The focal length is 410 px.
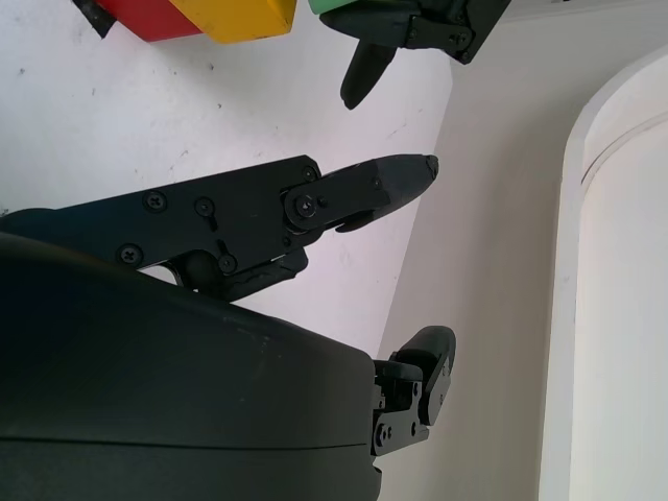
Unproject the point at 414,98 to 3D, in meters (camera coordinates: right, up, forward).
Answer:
(0.126, 0.267, 0.712)

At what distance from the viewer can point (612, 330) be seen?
77.4 centimetres

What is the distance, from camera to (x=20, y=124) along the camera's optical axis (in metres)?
0.18

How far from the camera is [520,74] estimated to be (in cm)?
126.5

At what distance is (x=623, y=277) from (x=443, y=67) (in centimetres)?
56.8

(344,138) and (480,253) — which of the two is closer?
(344,138)

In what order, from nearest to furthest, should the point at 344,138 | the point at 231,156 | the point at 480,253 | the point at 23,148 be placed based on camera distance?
the point at 23,148 < the point at 231,156 < the point at 344,138 < the point at 480,253

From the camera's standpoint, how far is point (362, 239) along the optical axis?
0.58m

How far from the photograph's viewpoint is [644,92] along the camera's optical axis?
0.92 meters

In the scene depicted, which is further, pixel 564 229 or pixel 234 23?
pixel 564 229

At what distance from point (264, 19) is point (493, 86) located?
127.3 centimetres

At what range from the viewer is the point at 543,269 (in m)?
0.93

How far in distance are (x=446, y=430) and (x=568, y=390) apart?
32.5 centimetres

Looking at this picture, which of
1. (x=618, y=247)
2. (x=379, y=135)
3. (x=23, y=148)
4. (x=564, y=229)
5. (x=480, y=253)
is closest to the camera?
(x=23, y=148)

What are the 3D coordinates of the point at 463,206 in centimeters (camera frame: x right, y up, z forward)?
(32.1, 12.1, 108.4)

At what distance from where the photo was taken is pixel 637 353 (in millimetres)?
742

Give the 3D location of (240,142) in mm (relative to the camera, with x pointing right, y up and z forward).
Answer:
(-80, 85, 320)

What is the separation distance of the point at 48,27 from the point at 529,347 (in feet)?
2.97

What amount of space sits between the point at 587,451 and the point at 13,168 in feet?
2.79

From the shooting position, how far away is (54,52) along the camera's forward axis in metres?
0.19

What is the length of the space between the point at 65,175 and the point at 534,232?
0.98m

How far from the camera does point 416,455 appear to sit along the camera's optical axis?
82.9 cm

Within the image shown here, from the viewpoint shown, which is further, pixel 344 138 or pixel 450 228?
pixel 450 228
